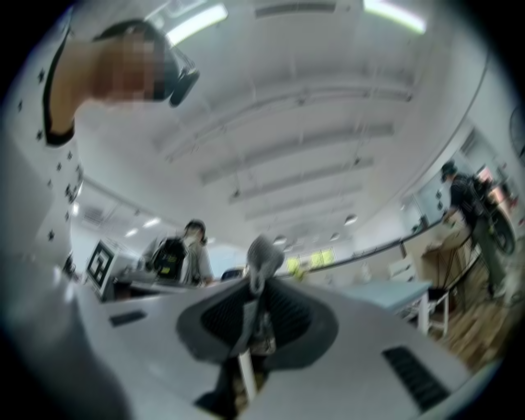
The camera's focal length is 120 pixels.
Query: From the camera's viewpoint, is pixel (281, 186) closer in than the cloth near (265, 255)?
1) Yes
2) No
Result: 2)
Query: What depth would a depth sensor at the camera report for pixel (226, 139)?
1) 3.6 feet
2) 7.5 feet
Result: 2)
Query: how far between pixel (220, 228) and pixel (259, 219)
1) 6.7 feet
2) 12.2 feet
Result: 1)
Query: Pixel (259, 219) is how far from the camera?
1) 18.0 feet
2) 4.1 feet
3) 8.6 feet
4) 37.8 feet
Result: 1)
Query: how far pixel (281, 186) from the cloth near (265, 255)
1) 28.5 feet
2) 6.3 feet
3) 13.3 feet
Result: 3)
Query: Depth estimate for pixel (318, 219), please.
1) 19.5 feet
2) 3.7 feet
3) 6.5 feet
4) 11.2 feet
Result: 1)
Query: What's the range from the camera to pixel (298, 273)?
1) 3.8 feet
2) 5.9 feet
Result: 1)
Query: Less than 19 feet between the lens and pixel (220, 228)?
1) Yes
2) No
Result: 1)
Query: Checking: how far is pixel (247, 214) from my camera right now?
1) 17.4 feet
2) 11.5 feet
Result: 1)
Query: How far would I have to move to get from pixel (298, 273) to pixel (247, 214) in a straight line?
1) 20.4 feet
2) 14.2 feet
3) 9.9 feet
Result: 2)
